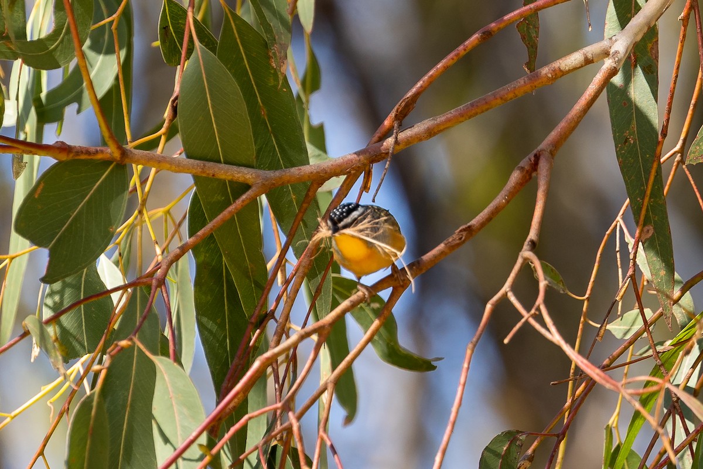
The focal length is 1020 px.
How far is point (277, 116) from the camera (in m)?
0.613
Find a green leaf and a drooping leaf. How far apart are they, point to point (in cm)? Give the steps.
Green leaf: at (226, 146), depth ≈ 55.7 cm
Drooping leaf: at (274, 138), depth ≈ 60.9 cm
Offset across the image ≈ 2.4 cm
Depth offset = 60.9 − 55.7 = 5.2 cm
Total distance = √(offset across the image² + depth offset²) = √(2.4² + 5.2²) = 5.7 cm
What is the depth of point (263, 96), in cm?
62.1
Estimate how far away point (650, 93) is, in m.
0.606
